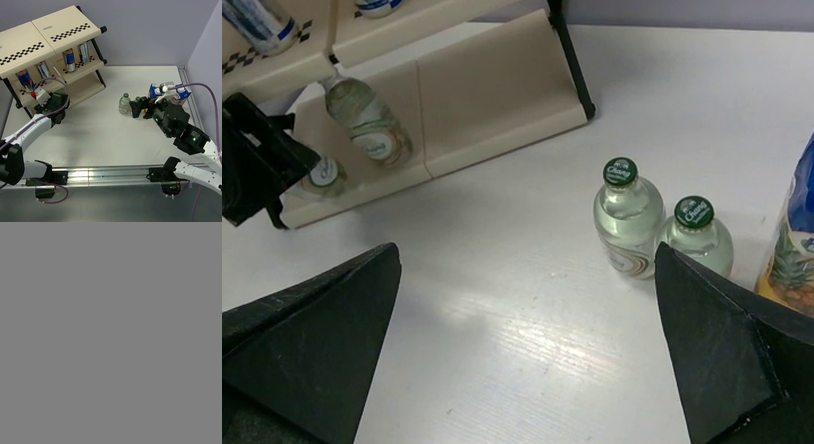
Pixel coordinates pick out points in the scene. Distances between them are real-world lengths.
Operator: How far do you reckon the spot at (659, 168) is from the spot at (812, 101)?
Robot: 0.199 meters
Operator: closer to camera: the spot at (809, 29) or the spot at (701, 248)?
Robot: The spot at (701, 248)
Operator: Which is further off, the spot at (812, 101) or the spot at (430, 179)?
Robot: The spot at (430, 179)
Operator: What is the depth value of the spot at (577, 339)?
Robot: 0.463 meters
